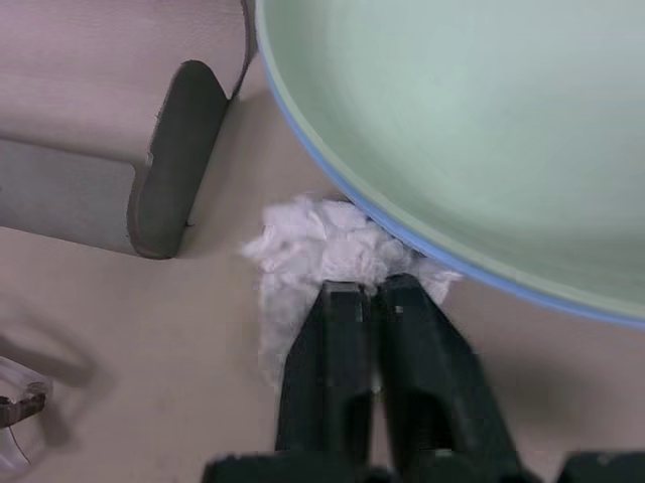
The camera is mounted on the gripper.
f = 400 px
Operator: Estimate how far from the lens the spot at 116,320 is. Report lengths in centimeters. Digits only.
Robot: 12.5
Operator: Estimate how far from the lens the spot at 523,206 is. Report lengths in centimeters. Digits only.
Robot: 9.6
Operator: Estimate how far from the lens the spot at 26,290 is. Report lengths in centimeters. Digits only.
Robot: 13.3
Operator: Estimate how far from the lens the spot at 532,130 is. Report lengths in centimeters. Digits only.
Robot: 10.3
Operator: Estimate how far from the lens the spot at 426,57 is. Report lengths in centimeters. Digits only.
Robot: 11.4
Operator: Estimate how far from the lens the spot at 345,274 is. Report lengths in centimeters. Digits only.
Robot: 9.2
